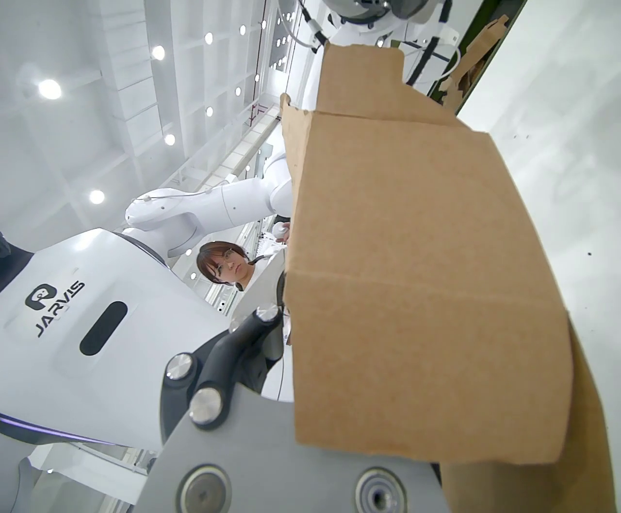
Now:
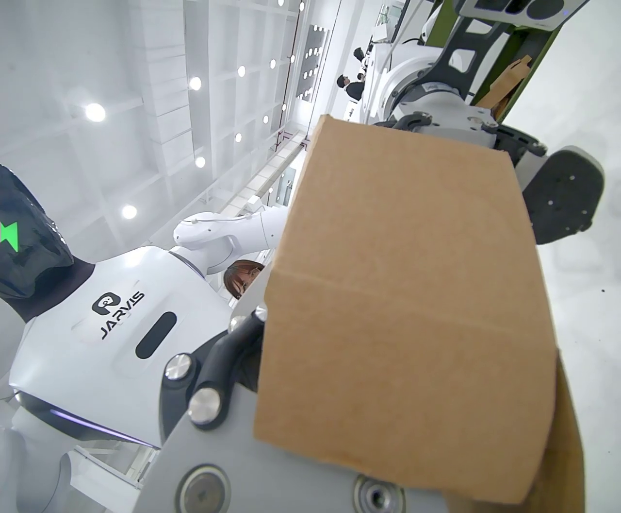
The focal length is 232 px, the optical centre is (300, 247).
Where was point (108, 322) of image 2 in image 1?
[44, 318]
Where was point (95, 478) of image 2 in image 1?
[91, 467]
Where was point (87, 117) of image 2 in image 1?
[41, 95]
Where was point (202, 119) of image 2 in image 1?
[168, 92]
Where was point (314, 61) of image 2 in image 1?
[287, 28]
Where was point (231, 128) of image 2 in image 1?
[201, 102]
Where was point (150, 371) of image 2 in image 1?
[99, 369]
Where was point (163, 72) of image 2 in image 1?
[122, 41]
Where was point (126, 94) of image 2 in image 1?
[82, 68]
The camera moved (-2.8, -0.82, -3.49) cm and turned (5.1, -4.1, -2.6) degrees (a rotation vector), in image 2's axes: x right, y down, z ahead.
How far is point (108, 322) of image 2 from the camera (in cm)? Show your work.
In image 1: (44, 318)
Lens distortion: too large to triangulate
Depth ≈ 29.2 cm
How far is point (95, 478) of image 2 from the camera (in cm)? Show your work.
In image 1: (91, 467)
Lens distortion: too large to triangulate
Depth ≈ 360.7 cm
